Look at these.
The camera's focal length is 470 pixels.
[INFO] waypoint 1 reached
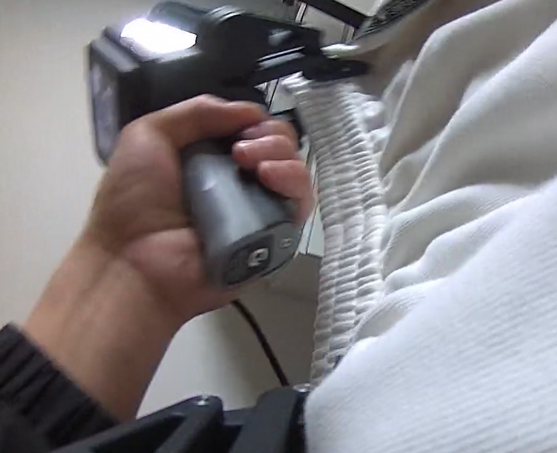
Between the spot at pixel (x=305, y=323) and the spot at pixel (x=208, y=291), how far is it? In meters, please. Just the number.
1.17
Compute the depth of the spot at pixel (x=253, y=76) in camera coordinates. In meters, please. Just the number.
0.31
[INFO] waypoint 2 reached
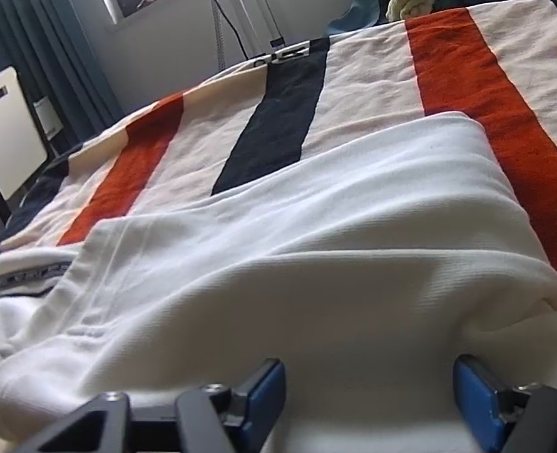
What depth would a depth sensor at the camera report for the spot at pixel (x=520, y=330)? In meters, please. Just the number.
0.12
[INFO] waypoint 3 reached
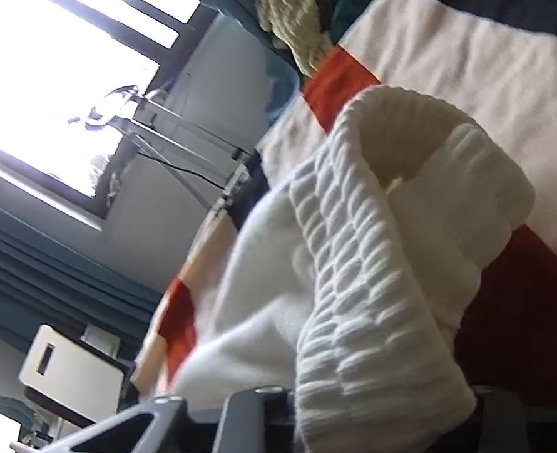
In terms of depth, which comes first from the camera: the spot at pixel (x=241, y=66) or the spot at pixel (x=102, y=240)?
spot at pixel (x=241, y=66)
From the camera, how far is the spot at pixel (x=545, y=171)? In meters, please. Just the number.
0.21
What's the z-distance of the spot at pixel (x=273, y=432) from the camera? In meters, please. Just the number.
0.09
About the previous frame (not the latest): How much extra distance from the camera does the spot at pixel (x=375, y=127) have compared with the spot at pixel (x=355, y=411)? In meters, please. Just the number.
0.29
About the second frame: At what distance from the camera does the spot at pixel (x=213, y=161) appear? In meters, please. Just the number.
0.50
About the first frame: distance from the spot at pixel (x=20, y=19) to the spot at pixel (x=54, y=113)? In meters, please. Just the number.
0.54
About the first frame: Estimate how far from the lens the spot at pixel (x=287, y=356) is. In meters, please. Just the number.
1.35
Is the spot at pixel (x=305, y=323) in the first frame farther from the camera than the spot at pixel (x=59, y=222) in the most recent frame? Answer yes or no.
No
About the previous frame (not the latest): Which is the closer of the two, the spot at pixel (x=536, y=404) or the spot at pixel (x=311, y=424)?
spot at pixel (x=536, y=404)
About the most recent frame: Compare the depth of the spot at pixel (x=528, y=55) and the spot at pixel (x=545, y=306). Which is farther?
spot at pixel (x=528, y=55)
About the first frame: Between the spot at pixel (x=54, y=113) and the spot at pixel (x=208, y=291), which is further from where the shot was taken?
spot at pixel (x=54, y=113)
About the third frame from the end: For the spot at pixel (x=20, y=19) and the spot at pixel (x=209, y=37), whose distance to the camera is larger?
spot at pixel (x=20, y=19)
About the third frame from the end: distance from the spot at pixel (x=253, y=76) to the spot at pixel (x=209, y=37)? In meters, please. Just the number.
0.04
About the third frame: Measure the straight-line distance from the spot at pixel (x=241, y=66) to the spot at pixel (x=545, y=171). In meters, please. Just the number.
1.63
